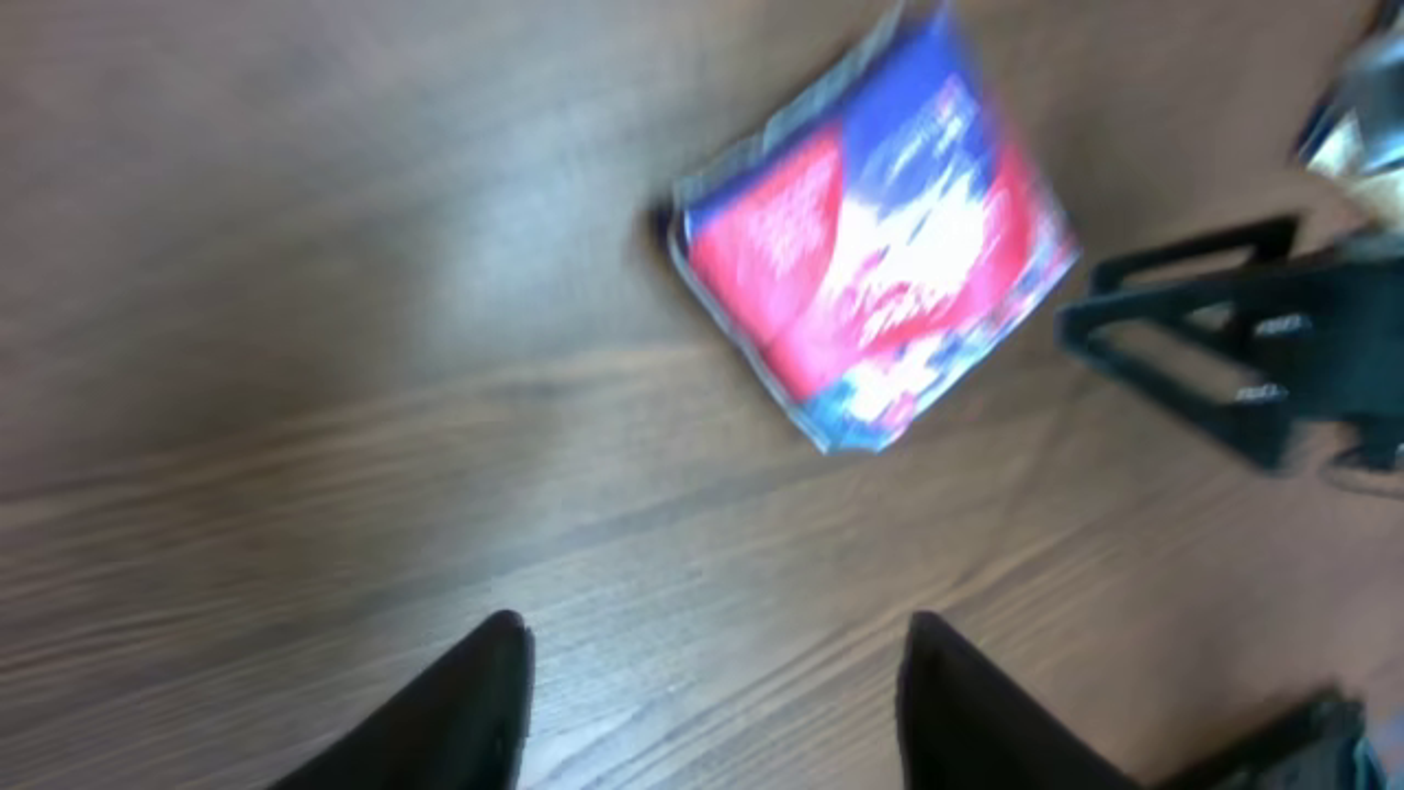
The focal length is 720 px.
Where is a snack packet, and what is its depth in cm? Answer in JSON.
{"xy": [869, 242], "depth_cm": 25.2}
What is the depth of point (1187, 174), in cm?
37.9
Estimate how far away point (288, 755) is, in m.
0.271
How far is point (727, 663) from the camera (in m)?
0.333
